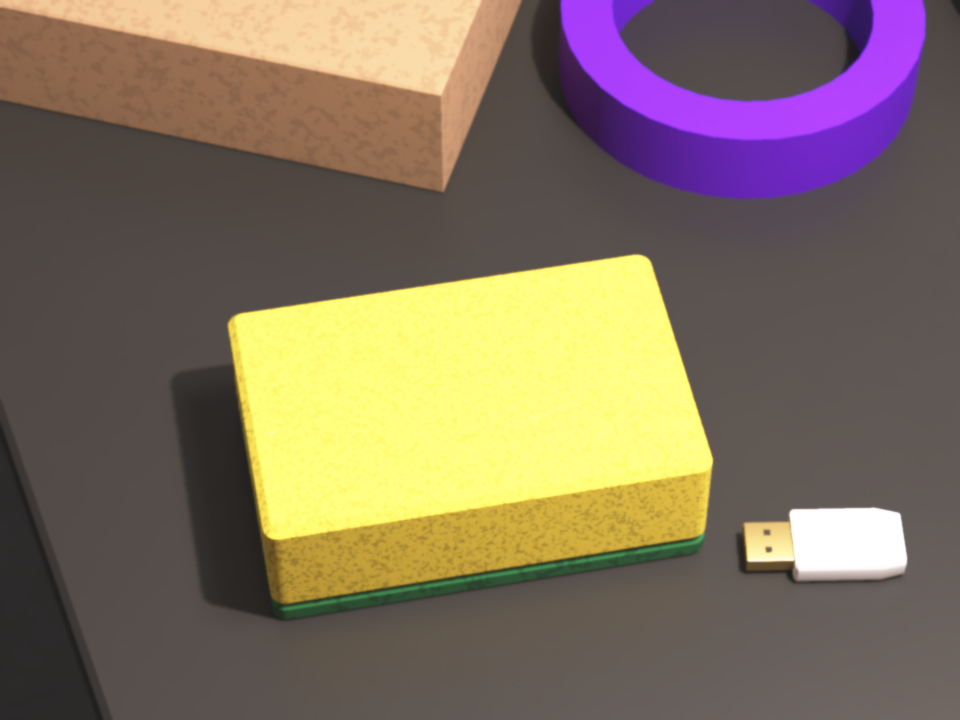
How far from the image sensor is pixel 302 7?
0.72m

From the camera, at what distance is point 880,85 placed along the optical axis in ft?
2.36

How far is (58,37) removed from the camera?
72.3cm

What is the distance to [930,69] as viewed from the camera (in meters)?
0.76

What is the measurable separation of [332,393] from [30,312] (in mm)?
112

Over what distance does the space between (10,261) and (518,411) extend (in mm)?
168

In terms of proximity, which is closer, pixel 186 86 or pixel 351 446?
pixel 351 446

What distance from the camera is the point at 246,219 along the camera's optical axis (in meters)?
0.72

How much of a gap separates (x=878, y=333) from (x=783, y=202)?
54mm

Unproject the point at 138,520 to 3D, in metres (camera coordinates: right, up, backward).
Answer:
(-0.088, -0.041, -0.655)

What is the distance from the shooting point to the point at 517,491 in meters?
0.61

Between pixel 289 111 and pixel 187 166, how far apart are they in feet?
0.12

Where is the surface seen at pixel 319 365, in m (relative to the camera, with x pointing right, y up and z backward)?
(-0.040, -0.001, -0.639)

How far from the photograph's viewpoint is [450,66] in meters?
0.70

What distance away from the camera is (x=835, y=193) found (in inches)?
28.62

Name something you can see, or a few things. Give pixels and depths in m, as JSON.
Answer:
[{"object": "plug", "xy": [828, 545], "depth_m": 0.640}]

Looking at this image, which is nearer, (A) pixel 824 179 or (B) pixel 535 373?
(B) pixel 535 373
